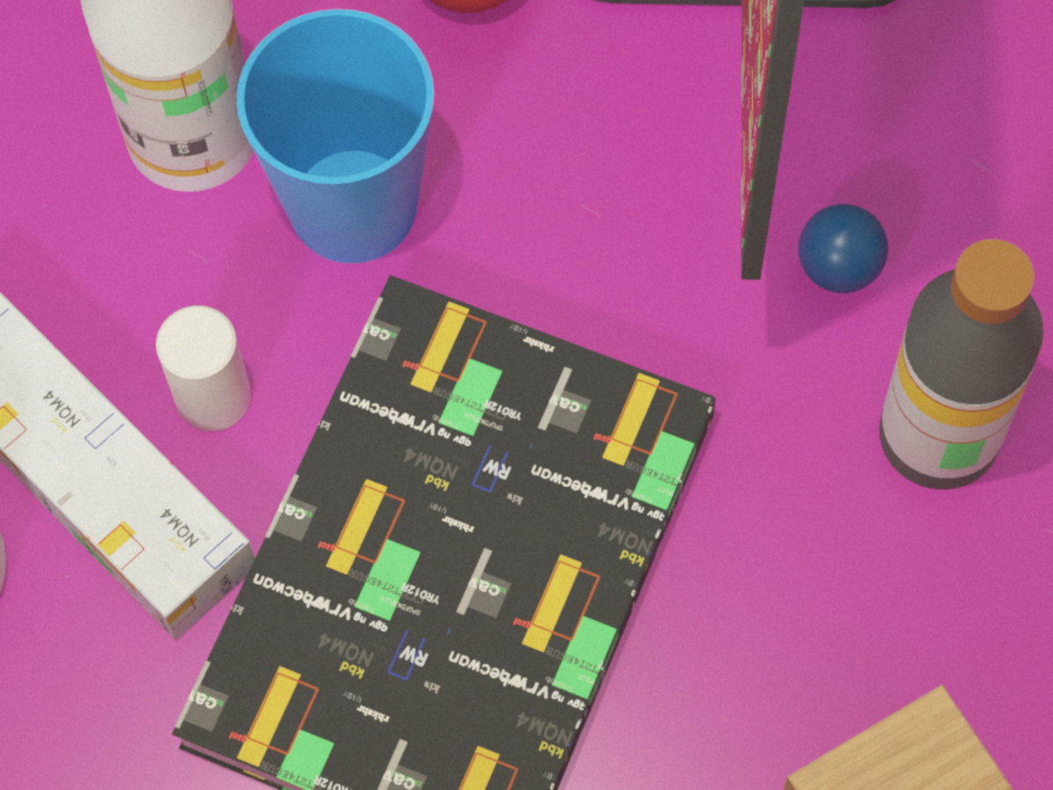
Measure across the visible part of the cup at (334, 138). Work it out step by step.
Physical span ≈ 7.9 cm
Edge pixels: (266, 174), (432, 88)
Span in the image = √((432 − 266)² + (174 − 88)²) = 187 px
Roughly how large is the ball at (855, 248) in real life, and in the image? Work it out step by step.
Physical span ≈ 3.9 cm
Edge pixels: (798, 248), (887, 248)
Span in the image = 887 − 798 = 89 px
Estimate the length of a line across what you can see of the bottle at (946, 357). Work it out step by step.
Physical span ≈ 5.2 cm
Edge pixels: (902, 343), (1026, 384)
Span in the image = √((1026 − 902)² + (384 − 343)²) = 131 px
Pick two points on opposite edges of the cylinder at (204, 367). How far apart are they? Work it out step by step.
Physical span ≈ 3.3 cm
Edge pixels: (167, 380), (241, 356)
Span in the image = √((241 − 167)² + (380 − 356)²) = 78 px
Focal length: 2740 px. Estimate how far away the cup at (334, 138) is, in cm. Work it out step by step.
Depth = focal length × physical span ÷ span in the image = 2740 × 7.9 ÷ 187 = 115.8 cm
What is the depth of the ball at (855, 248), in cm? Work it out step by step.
Depth = focal length × physical span ÷ span in the image = 2740 × 3.9 ÷ 89 = 120.1 cm
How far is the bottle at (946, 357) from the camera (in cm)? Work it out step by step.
Depth = focal length × physical span ÷ span in the image = 2740 × 5.2 ÷ 131 = 108.8 cm
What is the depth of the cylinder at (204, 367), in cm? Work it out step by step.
Depth = focal length × physical span ÷ span in the image = 2740 × 3.3 ÷ 78 = 115.9 cm
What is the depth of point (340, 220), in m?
1.18
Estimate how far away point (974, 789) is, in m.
1.08
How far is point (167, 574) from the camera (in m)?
1.15
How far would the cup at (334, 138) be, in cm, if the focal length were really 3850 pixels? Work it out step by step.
Depth = focal length × physical span ÷ span in the image = 3850 × 7.9 ÷ 187 = 162.6 cm
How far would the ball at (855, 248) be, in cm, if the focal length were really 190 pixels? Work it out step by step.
Depth = focal length × physical span ÷ span in the image = 190 × 3.9 ÷ 89 = 8.3 cm
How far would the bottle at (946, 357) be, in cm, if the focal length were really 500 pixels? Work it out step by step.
Depth = focal length × physical span ÷ span in the image = 500 × 5.2 ÷ 131 = 19.8 cm
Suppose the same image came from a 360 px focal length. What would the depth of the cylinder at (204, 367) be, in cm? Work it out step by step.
Depth = focal length × physical span ÷ span in the image = 360 × 3.3 ÷ 78 = 15.2 cm
